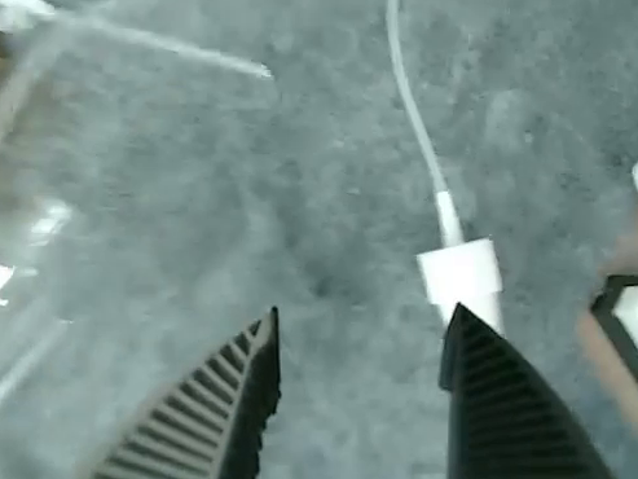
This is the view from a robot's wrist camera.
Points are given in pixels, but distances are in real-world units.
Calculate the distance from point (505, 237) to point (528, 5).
Approx. 77 mm
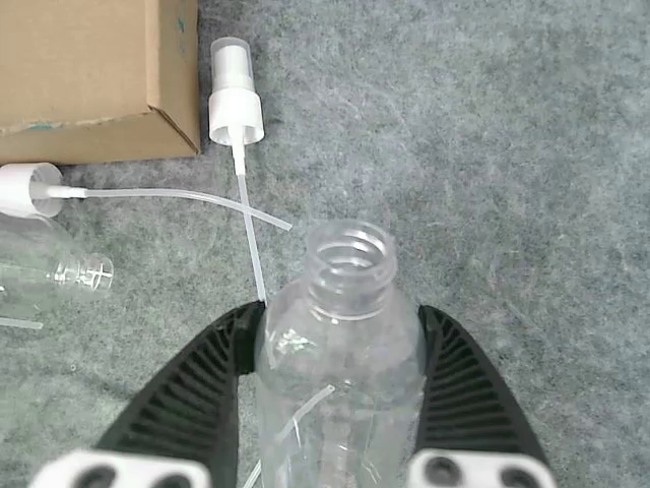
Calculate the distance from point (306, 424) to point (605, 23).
Approx. 236 mm
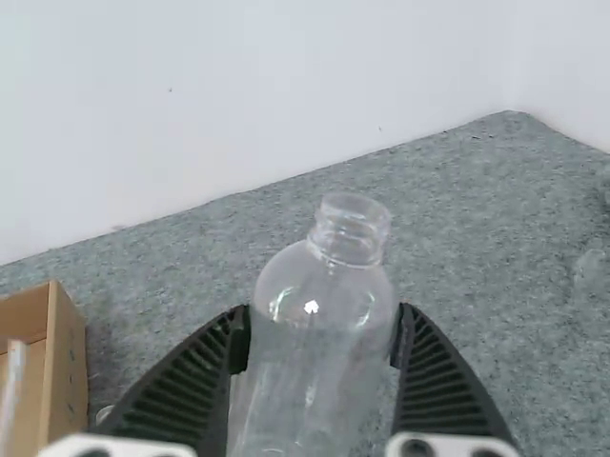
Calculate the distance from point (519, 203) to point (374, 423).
Approx. 271 mm
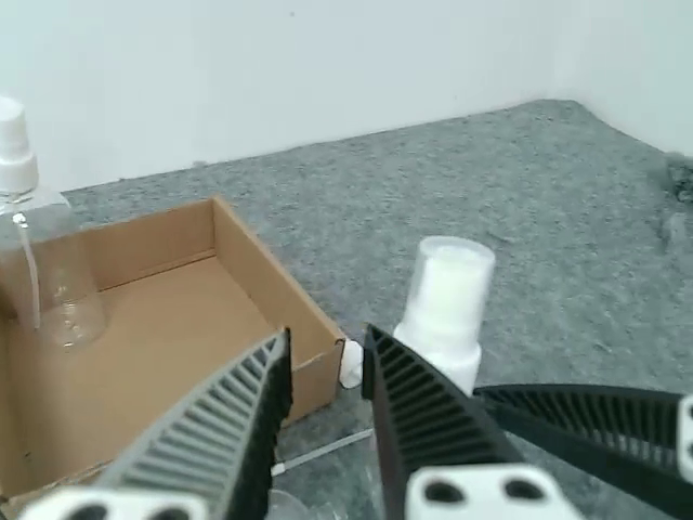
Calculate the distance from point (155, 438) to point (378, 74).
Approx. 591 mm
